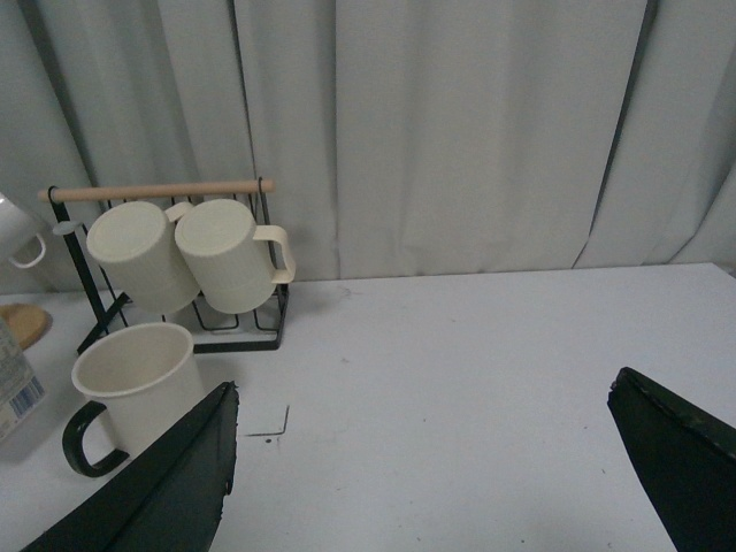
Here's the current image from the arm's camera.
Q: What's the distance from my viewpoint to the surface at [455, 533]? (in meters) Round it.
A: approximately 0.34 meters
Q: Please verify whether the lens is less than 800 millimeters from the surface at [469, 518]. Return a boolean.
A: true
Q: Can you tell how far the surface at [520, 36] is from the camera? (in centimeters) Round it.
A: approximately 46 centimeters
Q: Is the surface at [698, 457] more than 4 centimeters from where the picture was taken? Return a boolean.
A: true
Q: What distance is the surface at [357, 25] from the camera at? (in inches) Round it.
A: approximately 18 inches
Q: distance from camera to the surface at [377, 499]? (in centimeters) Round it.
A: approximately 36 centimeters
